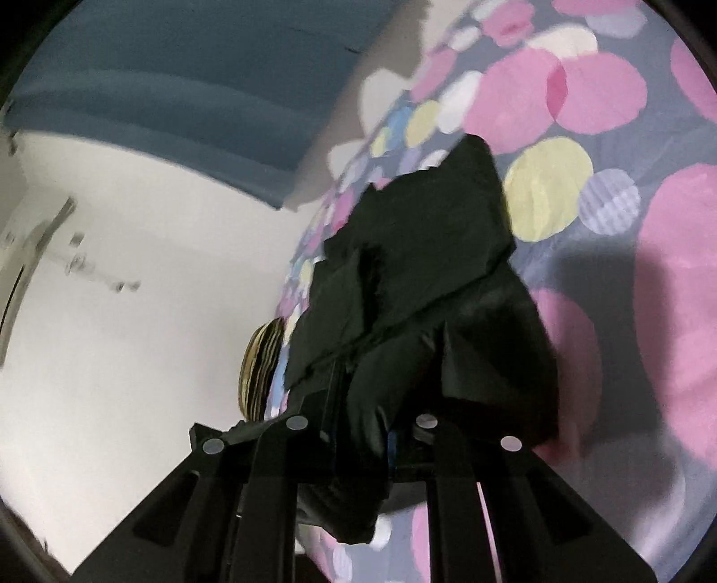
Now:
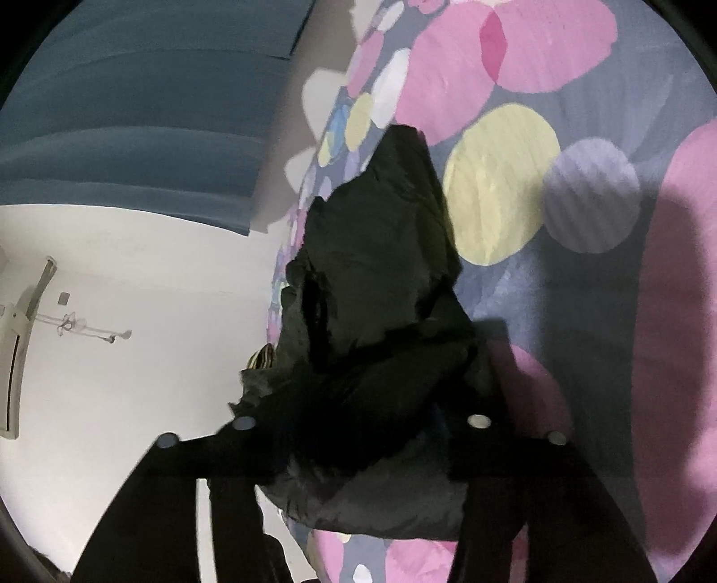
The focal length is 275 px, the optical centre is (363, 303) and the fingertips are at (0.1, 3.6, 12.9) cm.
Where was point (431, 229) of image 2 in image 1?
[497, 212]
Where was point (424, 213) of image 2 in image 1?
[492, 201]
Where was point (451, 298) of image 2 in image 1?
[505, 266]
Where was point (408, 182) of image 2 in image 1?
[482, 177]
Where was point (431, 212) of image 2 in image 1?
[496, 201]
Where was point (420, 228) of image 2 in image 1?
[490, 210]
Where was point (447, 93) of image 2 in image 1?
[513, 118]
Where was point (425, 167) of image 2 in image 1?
[492, 170]
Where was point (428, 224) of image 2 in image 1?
[495, 209]
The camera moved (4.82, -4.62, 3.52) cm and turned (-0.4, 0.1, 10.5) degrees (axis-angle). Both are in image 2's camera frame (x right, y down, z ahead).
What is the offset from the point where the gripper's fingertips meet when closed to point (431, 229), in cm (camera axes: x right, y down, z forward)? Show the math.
Match in image 1: (497, 212)
Lens distortion: too large to triangulate
Depth ≈ 14.8 cm
Right of the camera ≈ 3.9 cm
Down from the camera ≈ -4.2 cm
From the fingertips = (right, down, depth) − fingertips = (3.9, -4.2, 14.8) − (0.1, 3.6, 12.9) = (3.8, -7.8, 1.9) cm
Would the fingertips close on that exact spot? no
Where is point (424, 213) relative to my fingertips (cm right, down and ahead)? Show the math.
Match in image 1: (492, 201)
Lens distortion: too large to triangulate
Depth ≈ 15.1 cm
Right of the camera ≈ 3.5 cm
Down from the camera ≈ -5.2 cm
From the fingertips = (right, down, depth) − fingertips = (3.5, -5.2, 15.1) − (0.1, 3.6, 12.9) = (3.4, -8.8, 2.2) cm
Would the fingertips close on that exact spot? no
